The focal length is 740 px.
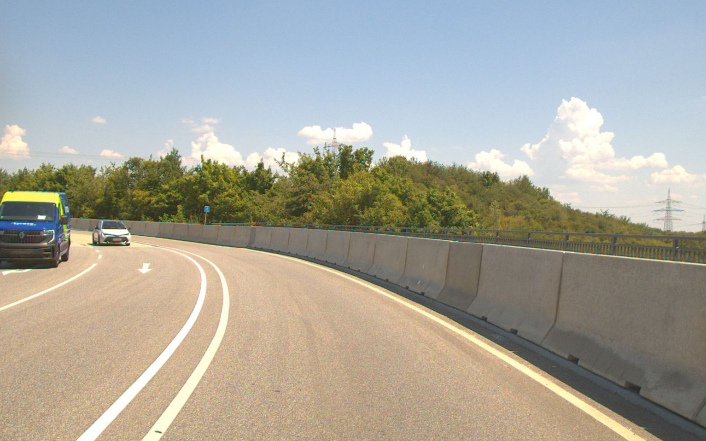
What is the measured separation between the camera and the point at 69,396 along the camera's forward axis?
6.50 meters

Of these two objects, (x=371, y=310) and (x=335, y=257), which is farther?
(x=335, y=257)

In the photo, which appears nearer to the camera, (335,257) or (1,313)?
(1,313)

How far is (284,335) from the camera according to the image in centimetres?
1011

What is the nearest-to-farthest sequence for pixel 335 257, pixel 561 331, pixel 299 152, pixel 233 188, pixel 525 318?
pixel 561 331 < pixel 525 318 < pixel 335 257 < pixel 299 152 < pixel 233 188

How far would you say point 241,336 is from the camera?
10.0 meters

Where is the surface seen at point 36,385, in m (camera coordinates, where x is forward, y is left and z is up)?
(6.99, 2.95, -1.47)

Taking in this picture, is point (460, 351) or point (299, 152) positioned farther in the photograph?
point (299, 152)

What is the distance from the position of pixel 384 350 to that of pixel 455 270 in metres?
5.31

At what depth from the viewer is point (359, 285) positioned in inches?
722

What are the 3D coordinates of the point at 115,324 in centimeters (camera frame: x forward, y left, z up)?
(1120, 356, -148)

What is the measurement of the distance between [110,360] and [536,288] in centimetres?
545

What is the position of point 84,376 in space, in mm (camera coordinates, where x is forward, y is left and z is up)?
(7437, 2675, -1480)

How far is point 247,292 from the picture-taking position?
16.5 m

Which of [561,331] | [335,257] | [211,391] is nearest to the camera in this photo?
[211,391]

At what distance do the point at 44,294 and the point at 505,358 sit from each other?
11.1m

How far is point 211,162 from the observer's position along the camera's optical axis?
7680 cm

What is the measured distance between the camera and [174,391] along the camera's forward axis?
21.9 feet

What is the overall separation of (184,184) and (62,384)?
7191 cm

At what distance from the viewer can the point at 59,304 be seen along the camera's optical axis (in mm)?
14145

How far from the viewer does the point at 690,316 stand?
6.12 meters

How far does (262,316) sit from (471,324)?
3.41 m

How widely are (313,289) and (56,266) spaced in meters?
12.5
